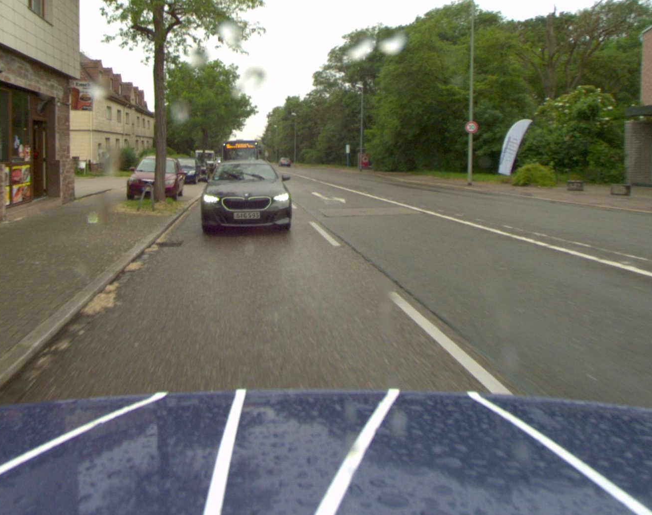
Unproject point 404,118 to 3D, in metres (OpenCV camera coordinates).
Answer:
(5.99, -11.06, 36.25)

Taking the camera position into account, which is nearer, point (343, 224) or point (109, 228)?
point (109, 228)

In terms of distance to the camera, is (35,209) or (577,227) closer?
(35,209)

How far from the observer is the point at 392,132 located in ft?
140

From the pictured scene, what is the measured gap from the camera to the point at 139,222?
10173 millimetres

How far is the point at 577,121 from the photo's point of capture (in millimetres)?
27276

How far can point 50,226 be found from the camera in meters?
9.14

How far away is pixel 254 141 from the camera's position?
98.6 feet

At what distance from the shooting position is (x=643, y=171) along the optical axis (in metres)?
25.7

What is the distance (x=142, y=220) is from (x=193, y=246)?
3005 millimetres

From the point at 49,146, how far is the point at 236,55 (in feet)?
19.1

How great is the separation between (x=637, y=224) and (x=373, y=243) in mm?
7397

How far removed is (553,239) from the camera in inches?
369

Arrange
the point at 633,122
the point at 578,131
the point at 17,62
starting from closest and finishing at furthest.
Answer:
the point at 17,62
the point at 633,122
the point at 578,131

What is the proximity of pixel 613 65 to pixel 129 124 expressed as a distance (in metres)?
44.5

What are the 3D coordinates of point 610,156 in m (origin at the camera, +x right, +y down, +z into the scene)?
(14.55, -5.56, 26.49)

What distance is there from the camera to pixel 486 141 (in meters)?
33.5

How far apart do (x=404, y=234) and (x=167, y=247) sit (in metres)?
4.78

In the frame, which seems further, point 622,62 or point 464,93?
point 622,62

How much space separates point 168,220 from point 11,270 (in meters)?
5.34

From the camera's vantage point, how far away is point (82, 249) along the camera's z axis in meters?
7.28

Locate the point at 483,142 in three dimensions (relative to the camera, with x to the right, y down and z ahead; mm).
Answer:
(10414, -8041, 32561)

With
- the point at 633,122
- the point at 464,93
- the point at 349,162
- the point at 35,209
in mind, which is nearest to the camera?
the point at 35,209
